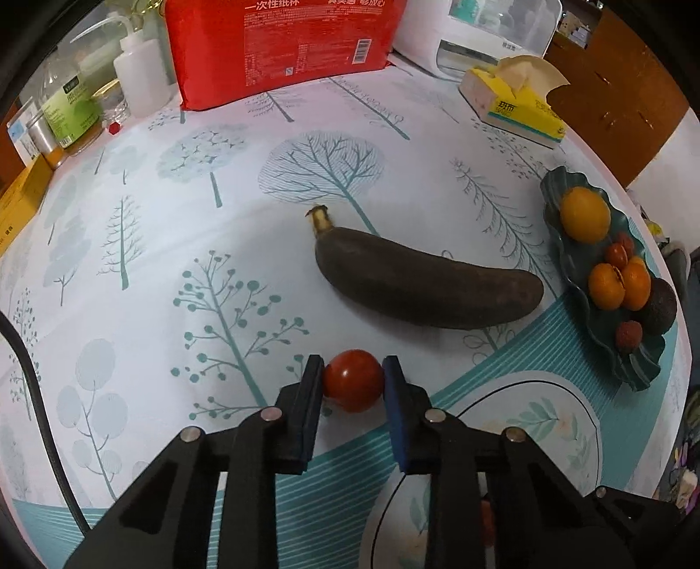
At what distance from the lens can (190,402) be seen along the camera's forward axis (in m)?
0.111

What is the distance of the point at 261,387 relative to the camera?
11.9cm

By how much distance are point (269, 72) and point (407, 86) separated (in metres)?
0.170

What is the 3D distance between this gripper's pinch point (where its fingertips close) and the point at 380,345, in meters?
0.019

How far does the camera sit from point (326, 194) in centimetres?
16.7

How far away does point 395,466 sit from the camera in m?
0.110

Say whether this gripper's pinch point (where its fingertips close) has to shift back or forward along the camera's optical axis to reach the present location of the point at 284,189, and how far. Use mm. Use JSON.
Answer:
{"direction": "forward", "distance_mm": 35}

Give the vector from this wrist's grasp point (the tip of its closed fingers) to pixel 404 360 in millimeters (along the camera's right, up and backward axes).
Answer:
(29, 2, -1)

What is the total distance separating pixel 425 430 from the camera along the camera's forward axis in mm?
74

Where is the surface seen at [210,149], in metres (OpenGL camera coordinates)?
(-0.115, 0.124, -0.179)

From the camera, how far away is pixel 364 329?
0.444 feet

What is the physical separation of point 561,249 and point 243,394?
0.215m

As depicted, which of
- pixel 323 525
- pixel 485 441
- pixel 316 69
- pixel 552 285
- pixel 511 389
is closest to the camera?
pixel 485 441

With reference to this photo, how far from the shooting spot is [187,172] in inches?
6.58

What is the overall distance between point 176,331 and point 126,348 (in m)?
0.039

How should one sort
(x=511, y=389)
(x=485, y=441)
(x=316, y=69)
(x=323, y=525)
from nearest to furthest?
(x=485, y=441) → (x=323, y=525) → (x=511, y=389) → (x=316, y=69)

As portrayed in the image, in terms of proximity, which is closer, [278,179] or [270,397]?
[270,397]

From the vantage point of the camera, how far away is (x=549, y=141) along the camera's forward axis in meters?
0.242

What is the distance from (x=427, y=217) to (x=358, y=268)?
0.259 ft

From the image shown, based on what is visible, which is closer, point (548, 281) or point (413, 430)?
point (413, 430)

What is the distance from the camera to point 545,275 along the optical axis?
16.4 centimetres

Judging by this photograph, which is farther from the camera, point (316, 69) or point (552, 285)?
point (316, 69)

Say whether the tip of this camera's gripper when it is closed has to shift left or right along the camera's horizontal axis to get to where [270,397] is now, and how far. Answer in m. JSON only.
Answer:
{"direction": "left", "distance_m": 0.037}

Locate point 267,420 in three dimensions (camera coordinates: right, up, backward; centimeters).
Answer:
(-2.5, -3.8, -7.5)

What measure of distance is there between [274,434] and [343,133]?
220 mm

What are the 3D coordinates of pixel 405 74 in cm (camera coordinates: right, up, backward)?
(8.1, 31.4, -27.8)

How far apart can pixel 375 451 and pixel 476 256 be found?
0.435 ft
